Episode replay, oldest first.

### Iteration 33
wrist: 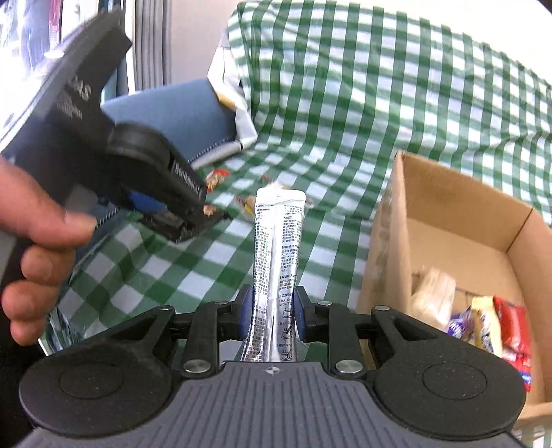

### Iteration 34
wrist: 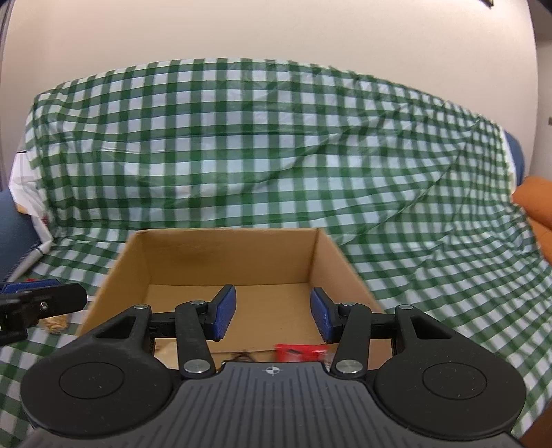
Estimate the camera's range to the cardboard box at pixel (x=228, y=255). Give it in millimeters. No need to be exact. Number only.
381
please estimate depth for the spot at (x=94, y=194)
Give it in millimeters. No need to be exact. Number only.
512
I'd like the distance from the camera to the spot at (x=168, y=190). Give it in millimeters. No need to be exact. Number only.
545
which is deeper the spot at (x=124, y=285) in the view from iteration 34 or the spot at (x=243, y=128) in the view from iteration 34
spot at (x=243, y=128) in the view from iteration 34
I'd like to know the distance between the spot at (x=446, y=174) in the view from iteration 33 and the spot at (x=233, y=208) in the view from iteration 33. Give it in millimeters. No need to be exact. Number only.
336
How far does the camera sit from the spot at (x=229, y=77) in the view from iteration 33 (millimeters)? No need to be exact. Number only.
515
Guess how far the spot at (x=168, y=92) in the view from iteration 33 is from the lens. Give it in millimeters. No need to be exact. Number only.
402
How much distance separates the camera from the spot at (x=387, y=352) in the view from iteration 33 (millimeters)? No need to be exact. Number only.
65
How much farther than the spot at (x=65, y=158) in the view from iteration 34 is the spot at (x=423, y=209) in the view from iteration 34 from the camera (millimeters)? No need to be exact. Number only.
196
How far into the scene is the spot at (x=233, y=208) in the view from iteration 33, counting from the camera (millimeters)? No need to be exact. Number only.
404
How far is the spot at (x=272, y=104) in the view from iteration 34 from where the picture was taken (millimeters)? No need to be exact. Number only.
569
